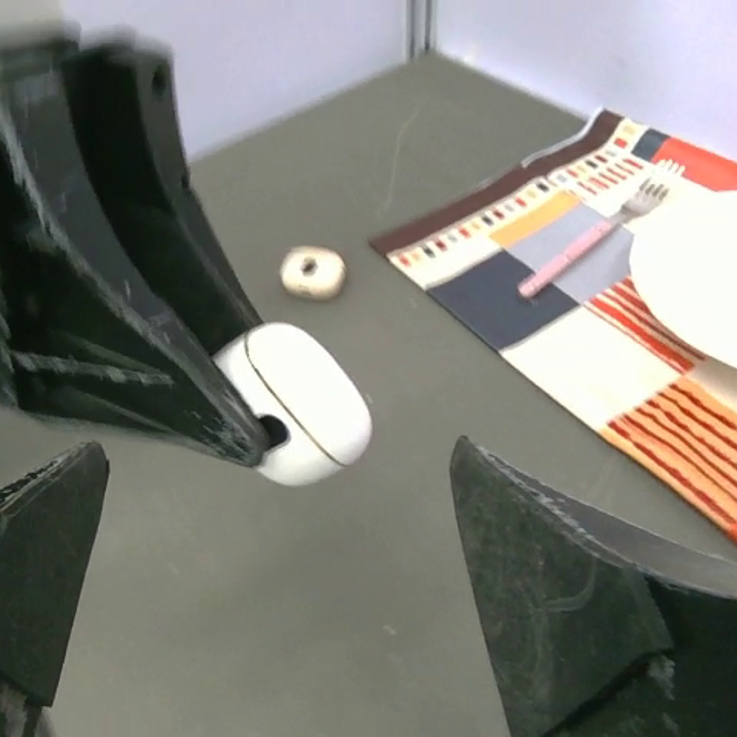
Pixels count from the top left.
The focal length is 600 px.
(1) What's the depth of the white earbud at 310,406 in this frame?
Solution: 18.1 centimeters
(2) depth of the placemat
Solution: 40.6 centimeters
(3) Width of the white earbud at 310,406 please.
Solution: 3.0 centimeters
